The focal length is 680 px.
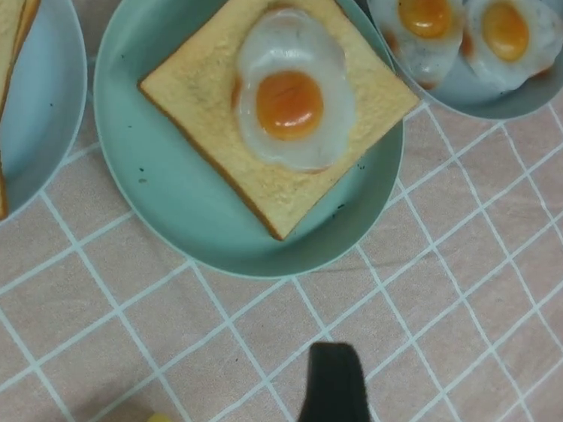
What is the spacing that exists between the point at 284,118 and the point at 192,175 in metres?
0.06

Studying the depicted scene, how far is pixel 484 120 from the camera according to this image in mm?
453

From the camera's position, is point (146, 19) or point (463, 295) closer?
point (146, 19)

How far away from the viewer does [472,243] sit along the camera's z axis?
45.8cm

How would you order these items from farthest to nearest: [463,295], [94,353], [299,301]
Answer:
[463,295] > [299,301] > [94,353]

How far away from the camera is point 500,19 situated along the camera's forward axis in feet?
1.57

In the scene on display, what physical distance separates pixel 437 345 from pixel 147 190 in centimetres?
21.0

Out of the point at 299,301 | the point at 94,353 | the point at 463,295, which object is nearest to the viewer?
the point at 94,353

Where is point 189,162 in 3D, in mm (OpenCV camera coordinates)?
(-51, -27, 375)

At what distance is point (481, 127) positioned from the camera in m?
0.47

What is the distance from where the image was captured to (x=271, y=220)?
357 millimetres

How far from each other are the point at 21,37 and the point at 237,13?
10.8cm

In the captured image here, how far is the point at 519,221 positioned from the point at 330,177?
0.18 metres

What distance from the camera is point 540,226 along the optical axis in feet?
1.59

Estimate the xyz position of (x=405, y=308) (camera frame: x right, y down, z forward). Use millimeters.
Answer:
(77, 61, 429)

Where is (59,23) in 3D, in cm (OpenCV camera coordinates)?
(-11.4, -9.6, 34.5)

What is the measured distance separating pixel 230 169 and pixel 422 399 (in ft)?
0.64

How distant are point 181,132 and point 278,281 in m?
0.10

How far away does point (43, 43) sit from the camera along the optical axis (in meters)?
0.35

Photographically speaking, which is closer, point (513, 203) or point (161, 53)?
point (161, 53)

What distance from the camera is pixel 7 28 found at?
29.6 centimetres

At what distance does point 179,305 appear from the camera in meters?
0.36

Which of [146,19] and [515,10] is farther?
[515,10]
